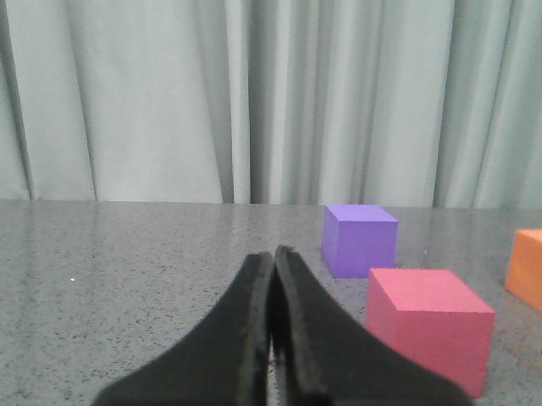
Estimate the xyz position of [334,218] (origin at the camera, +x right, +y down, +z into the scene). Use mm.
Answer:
(64, 35, 427)

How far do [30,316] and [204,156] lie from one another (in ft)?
1.222

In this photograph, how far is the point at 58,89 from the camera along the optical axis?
607mm

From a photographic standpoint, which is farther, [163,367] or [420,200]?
[420,200]

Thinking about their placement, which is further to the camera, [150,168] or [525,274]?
[150,168]

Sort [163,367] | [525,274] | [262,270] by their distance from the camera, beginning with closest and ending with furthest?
[163,367] < [262,270] < [525,274]

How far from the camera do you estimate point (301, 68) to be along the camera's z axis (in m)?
0.650

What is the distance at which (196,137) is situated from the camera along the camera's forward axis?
0.650 metres

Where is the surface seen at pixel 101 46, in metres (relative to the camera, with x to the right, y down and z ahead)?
(-0.250, -0.203, 0.614)

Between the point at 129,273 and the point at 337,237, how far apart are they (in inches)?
8.15

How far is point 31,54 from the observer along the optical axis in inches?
23.25

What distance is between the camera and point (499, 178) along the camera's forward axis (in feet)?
2.300

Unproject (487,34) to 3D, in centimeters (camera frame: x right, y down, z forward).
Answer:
(32.8, -22.8, 63.7)

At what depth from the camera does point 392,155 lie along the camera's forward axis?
690mm

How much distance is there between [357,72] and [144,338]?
0.502 meters

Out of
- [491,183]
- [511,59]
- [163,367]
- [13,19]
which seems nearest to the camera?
[163,367]

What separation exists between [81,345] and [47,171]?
423 mm

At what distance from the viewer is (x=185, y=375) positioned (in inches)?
2.40

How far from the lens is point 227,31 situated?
0.614m

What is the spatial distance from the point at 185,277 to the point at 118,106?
0.343 metres

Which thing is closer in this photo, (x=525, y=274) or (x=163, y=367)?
(x=163, y=367)

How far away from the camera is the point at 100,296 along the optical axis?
36.2 cm

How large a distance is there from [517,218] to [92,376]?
2.101 ft
